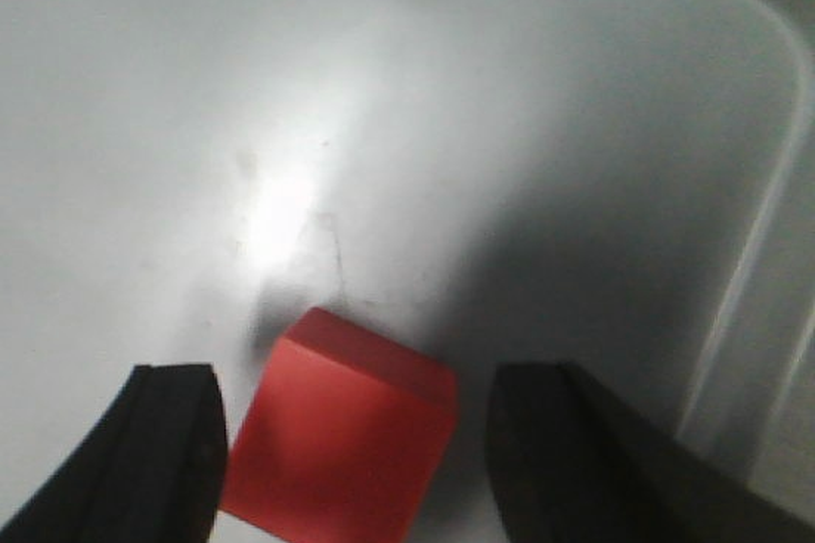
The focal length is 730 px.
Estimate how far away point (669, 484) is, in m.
0.08
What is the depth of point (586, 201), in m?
0.16
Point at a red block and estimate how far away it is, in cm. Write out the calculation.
Position in the image: (350, 421)
Opposite edges: (252, 404), (427, 482)
Apparent span = √((427 − 252)² + (482 − 404)²) = 192 px
Physical span ≈ 3.4 cm
Depth = focal length × physical span ÷ apparent span = 730 × 3.4 ÷ 192 = 12.9 cm
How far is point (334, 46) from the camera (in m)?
0.16
